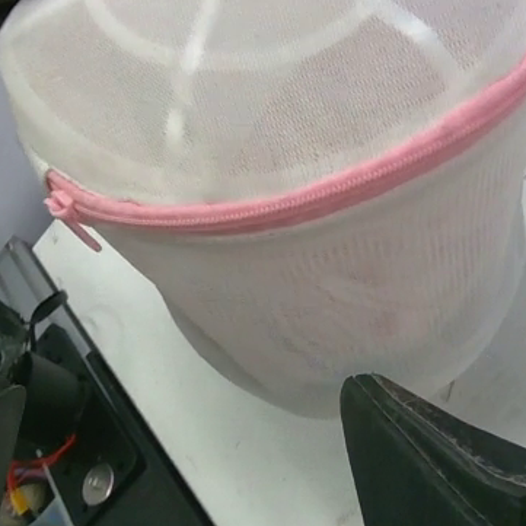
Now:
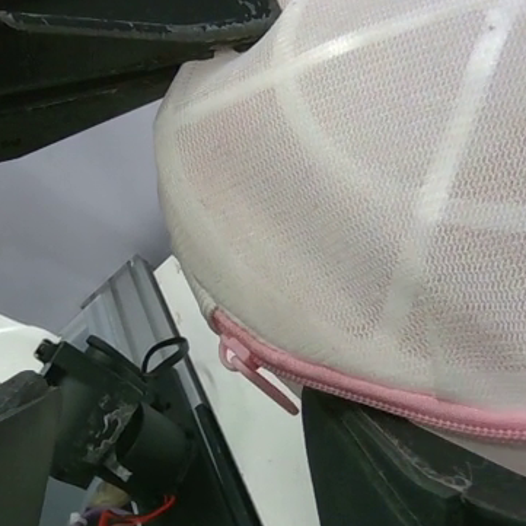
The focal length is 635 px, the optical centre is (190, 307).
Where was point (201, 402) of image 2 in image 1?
[90, 350]
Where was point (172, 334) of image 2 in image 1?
[52, 291]
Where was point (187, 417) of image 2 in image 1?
[78, 364]
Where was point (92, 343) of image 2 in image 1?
out of view
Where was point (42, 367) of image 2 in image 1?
out of view
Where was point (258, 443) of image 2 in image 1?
[145, 370]
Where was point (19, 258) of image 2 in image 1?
out of view
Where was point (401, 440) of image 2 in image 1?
on the gripper
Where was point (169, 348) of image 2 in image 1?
[55, 310]
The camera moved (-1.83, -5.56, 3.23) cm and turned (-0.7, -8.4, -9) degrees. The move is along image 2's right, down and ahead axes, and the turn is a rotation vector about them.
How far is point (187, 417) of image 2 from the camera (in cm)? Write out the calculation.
In image 1: (78, 364)
Lens distortion: small
Corrected for the turn = (78, 364) rotated by (0.7, 8.4, 9) degrees = (165, 345)
Parallax in y = 345 − 417 = -72 px
Pixels from centre = 345 − 307 = 38 px
Depth = (focal length × move down − pixels from centre × move ahead) ÷ parallax = (635 × (-5.56) − 38 × 3.23) ÷ (-72) = (-3530.6 − 122.74) ÷ (-72) = -3653.34 ÷ (-72) = 50.7 cm
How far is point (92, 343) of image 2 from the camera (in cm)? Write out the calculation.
In image 1: out of view, so can't triangulate
Estimated depth ≈ 41.7 cm
